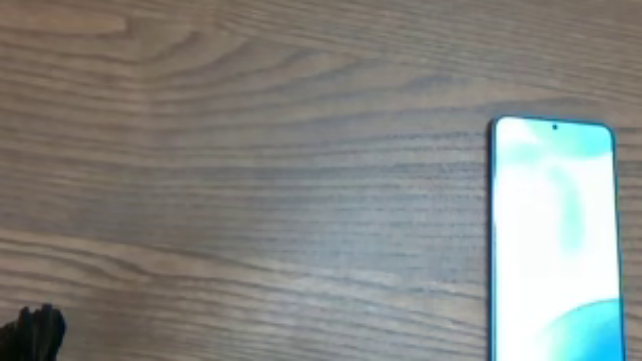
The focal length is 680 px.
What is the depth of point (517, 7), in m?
0.423
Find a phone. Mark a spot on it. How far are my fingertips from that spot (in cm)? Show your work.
Where the fingertips would meet: at (380, 360), depth ≈ 9.5 cm
Phone: at (559, 316), depth ≈ 36.5 cm
Forward = object depth − fingertip depth = 36.5 − 9.5 = 27.0 cm
Right of the fingertips ≈ 9.4 cm
Down from the fingertips ≈ 7.2 cm
Straight-line distance = √(forward² + right² + down²) = √(27.0² + 9.4² + 7.2²) = 29.5 cm
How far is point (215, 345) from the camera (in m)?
0.338
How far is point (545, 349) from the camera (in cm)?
35.9
